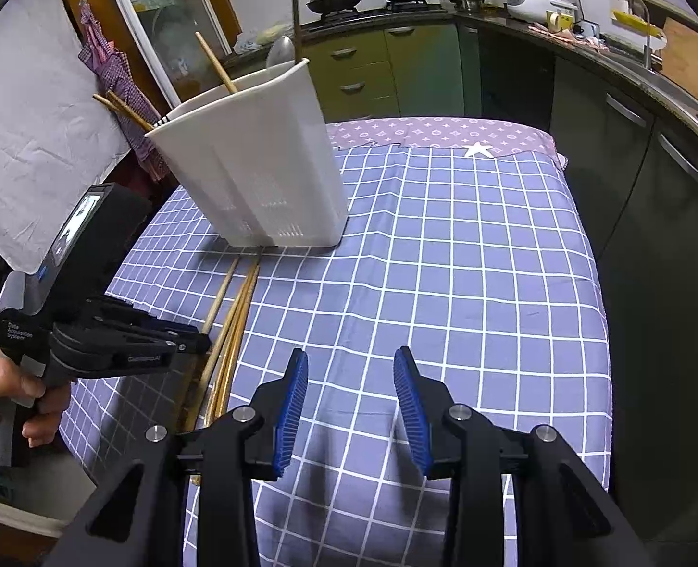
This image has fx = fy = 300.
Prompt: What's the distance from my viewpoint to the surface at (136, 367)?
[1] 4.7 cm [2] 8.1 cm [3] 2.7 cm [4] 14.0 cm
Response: 4

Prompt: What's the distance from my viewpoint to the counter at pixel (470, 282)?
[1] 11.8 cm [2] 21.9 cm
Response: 2

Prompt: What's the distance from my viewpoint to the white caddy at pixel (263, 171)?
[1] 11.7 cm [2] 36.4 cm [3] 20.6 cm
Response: 3

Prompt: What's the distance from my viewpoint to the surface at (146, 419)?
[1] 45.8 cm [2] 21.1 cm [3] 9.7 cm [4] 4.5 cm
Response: 2

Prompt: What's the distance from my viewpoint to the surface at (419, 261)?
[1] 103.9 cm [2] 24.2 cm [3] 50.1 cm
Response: 2

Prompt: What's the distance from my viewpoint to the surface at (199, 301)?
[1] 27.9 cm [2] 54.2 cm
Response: 1

